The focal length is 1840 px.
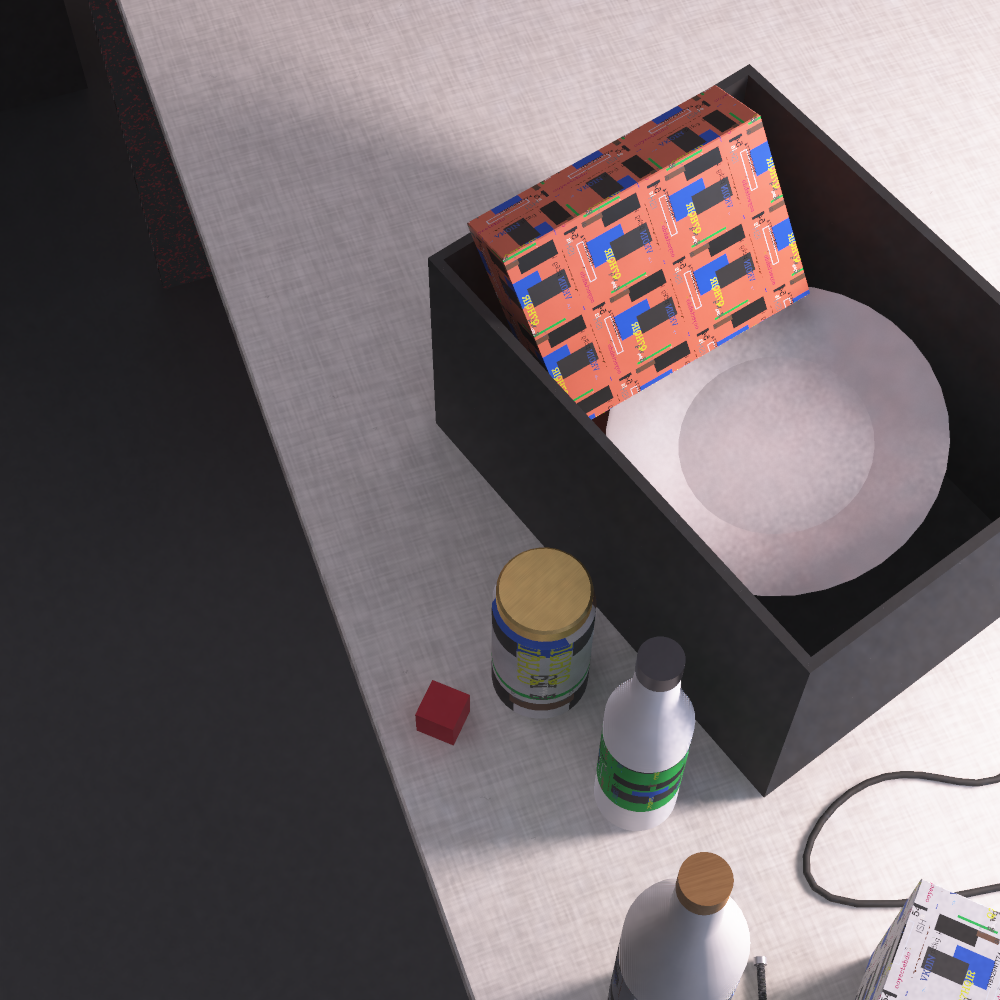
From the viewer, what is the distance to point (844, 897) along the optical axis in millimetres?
1287

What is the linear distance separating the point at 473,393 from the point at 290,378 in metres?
0.204

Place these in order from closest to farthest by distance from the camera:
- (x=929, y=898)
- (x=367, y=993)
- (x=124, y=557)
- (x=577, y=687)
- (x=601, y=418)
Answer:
(x=929, y=898) < (x=577, y=687) < (x=601, y=418) < (x=367, y=993) < (x=124, y=557)

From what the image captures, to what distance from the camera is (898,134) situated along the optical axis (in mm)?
1634

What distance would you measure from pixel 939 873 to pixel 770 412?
1.154ft

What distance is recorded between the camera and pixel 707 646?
125.6 cm

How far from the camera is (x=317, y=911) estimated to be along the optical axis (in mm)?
2135

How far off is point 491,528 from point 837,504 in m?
0.275

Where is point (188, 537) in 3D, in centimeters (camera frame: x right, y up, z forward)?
(-40.3, -4.9, 237.7)

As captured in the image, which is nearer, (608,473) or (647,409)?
(608,473)

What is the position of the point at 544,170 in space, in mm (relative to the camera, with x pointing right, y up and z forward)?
(39, 289, 1612)

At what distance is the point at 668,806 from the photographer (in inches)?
50.96

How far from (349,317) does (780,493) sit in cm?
41.4

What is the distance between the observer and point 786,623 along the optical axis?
1393 mm

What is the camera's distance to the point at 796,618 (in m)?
1.395

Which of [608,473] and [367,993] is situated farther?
[367,993]

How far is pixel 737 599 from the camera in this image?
116.8 centimetres

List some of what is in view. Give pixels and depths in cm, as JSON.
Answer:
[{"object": "jar", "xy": [542, 632], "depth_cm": 123.2}, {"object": "plate", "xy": [796, 444], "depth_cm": 134.3}]
